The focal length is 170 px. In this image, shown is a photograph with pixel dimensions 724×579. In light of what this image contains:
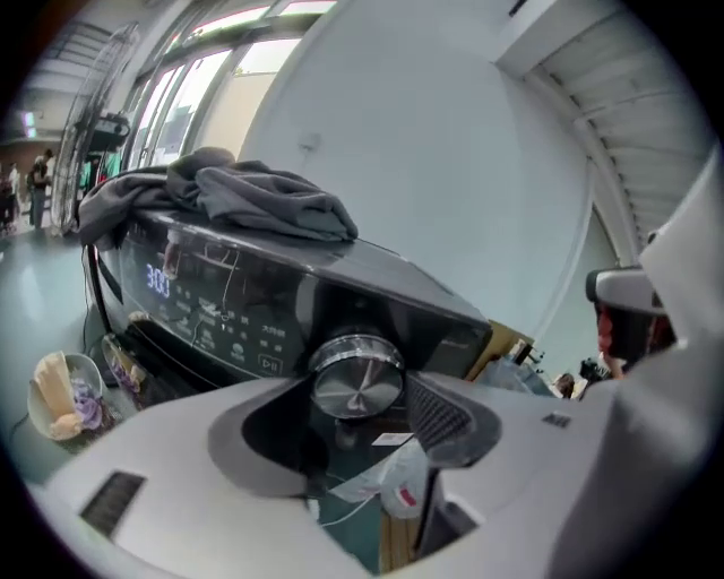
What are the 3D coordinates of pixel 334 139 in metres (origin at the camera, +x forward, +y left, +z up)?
(0.654, 0.127, 0.717)

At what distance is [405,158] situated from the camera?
0.678 meters

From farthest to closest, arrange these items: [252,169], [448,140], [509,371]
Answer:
1. [509,371]
2. [448,140]
3. [252,169]

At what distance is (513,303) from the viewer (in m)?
0.910

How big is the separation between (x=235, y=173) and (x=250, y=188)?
5.3 centimetres

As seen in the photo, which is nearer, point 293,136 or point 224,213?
point 224,213

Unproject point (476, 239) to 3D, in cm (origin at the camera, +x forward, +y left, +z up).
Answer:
(79.1, -61.8, 27.0)

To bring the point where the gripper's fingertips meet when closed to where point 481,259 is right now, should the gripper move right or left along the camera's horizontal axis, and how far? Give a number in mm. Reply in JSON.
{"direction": "right", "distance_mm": 659}

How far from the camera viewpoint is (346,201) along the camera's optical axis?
757 mm

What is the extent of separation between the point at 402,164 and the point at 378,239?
38.1 centimetres

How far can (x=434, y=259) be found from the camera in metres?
0.837

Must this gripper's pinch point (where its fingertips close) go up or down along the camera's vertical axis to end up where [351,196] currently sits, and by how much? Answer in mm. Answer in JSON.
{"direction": "up", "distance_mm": 496}

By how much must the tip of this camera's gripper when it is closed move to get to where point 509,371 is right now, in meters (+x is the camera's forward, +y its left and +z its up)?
(0.690, -0.913, -0.456)

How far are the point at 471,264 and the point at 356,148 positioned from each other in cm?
83.1

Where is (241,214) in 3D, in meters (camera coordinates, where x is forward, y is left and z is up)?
(0.122, 0.102, 0.065)

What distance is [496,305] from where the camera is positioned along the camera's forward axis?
916 mm

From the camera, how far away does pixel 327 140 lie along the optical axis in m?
0.656

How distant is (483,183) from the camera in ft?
2.268

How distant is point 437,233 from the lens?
2.599 feet

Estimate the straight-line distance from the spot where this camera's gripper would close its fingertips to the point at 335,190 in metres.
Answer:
0.830

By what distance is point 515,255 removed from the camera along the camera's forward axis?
0.808 meters

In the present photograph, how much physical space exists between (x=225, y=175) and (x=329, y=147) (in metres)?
0.804

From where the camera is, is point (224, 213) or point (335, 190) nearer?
point (224, 213)

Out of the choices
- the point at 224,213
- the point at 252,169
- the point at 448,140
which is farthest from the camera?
the point at 448,140

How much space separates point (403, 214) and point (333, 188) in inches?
14.07

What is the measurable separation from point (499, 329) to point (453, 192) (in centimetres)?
90.0

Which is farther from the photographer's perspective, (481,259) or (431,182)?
(481,259)
